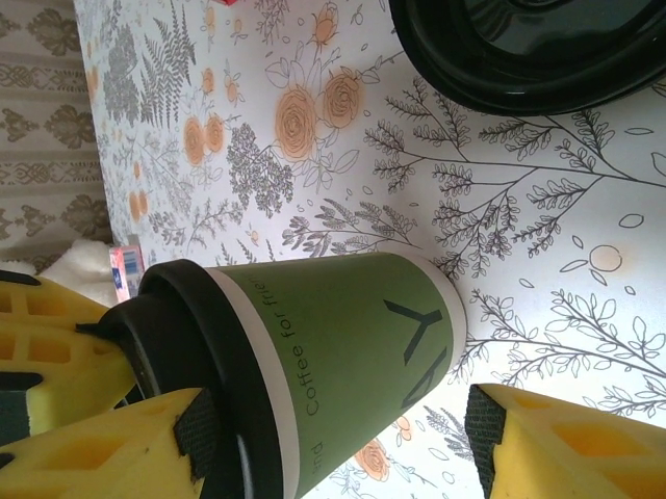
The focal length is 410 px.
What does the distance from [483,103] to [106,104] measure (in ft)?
1.867

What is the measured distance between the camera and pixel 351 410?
11.8 centimetres

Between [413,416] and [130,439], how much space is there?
165 mm

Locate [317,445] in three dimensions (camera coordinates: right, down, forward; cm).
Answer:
(-0.5, 5.3, 10.9)

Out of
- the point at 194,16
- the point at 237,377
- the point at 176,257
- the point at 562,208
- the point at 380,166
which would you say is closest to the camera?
the point at 237,377

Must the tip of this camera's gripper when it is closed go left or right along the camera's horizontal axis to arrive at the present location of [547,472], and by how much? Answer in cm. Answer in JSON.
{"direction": "right", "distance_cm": 3.1}

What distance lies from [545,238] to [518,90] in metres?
0.058

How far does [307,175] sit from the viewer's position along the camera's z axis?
23.8 centimetres

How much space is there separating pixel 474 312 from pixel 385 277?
0.045m

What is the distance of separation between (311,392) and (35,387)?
6.9 centimetres

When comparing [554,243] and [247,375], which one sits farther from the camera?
[554,243]

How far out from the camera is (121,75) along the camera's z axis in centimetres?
46.8

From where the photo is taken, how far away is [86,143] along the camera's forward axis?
66.1 centimetres

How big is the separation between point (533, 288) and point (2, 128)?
0.741 meters

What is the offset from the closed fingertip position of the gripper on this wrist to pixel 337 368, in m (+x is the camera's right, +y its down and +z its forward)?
(-0.001, -0.001, 0.023)

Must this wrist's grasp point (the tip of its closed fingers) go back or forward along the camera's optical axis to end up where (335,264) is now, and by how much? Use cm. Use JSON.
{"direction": "forward", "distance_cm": 5.7}

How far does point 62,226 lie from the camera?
646mm

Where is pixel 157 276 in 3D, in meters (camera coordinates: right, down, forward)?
(-0.053, 0.008, 0.120)

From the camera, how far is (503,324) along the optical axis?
0.160 metres

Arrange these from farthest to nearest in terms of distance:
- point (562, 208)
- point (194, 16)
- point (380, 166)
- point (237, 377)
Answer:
point (194, 16) → point (380, 166) → point (562, 208) → point (237, 377)

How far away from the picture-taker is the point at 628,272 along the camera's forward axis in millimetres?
125

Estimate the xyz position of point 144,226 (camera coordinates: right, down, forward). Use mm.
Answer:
(-235, -28, 494)

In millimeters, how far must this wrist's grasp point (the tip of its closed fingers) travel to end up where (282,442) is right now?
20

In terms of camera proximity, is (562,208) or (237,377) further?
(562,208)

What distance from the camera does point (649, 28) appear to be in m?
0.090

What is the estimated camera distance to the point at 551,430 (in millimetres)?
68

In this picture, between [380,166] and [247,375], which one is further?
[380,166]
